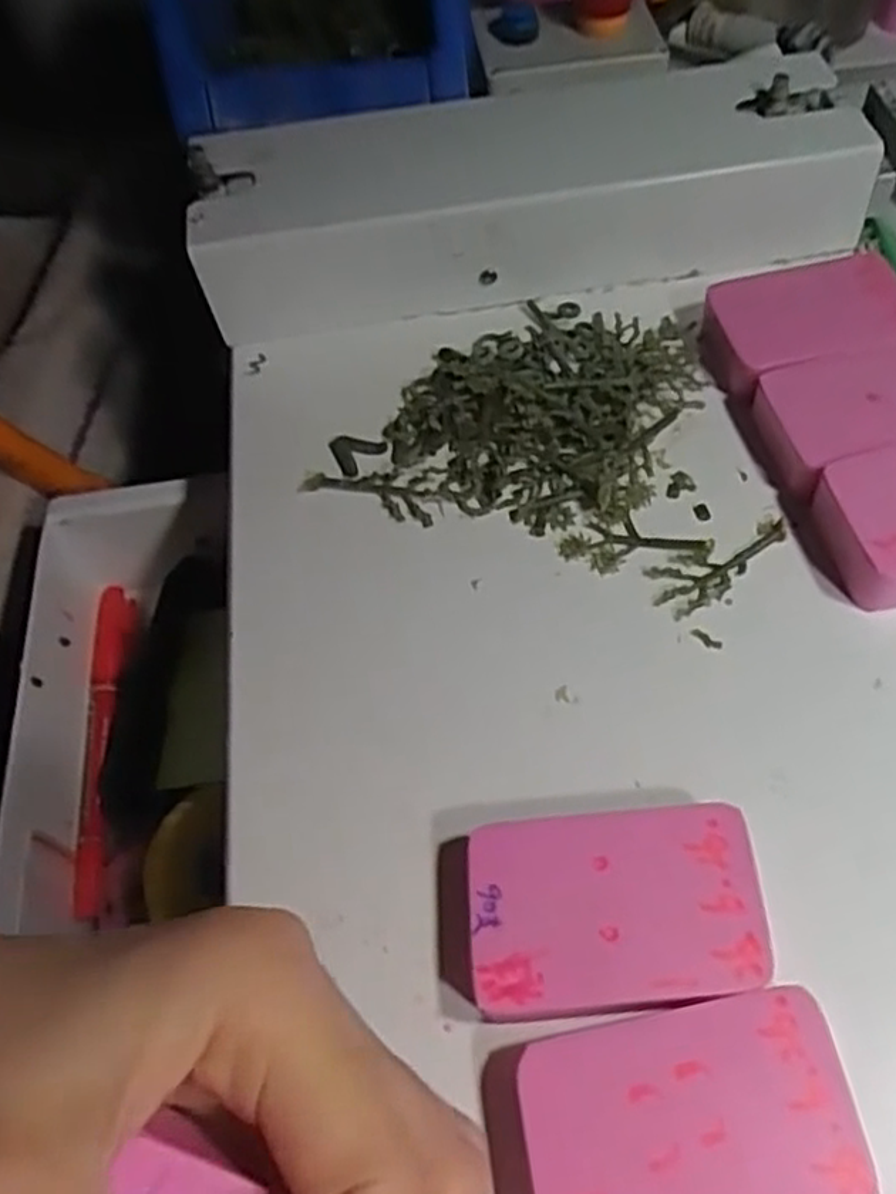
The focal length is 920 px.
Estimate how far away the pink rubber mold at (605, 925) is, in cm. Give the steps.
Opposite edges: (438, 929), (762, 893)
True size: about 8.2 cm
Size in the image = sqrt((762 - 438)^2 + (929 - 893)^2) = 326 px
Depth = focal length * true size / size in the image = 920 * 8.2 / 326 = 23.1 cm
